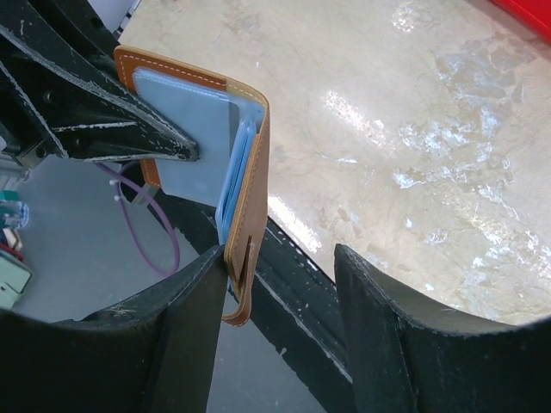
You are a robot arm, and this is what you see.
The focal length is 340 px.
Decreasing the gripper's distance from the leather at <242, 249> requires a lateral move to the left.
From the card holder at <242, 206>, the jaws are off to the right as seen in the photo.
